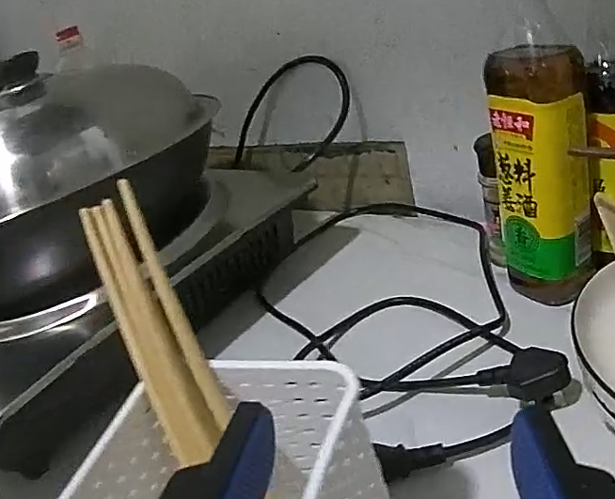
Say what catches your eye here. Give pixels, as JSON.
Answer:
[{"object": "black cable", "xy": [446, 346]}]

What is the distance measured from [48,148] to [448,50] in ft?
1.123

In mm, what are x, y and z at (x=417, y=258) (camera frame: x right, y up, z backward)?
(98, -8, -506)

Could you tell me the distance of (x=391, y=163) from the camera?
1.893ft

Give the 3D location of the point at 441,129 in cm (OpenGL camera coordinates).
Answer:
(12.5, 11.5, -52.9)

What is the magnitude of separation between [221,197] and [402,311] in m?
0.189

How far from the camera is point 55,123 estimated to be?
392 millimetres

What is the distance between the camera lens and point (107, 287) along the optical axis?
25.0 cm

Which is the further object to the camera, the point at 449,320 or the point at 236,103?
the point at 236,103

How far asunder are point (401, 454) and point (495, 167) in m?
0.228

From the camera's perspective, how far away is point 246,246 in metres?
0.477

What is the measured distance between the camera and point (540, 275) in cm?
38.8

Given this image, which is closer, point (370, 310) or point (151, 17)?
point (370, 310)

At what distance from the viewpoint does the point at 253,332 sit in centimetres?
47.3

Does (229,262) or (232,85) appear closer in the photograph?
(229,262)

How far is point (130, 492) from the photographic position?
0.215m

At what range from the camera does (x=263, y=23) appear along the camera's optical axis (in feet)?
1.944

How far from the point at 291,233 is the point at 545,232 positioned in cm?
24.5
